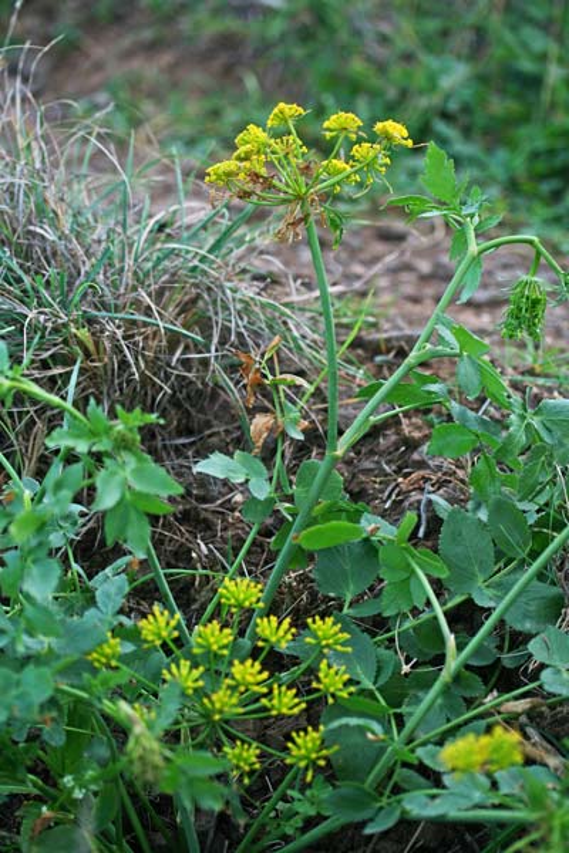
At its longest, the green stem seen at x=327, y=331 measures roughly 8.0 centimeters.
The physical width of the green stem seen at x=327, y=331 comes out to 0.3 centimeters.
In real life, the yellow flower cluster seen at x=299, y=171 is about 6.8 centimeters long.
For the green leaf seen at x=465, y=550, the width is 1.8 centimeters.
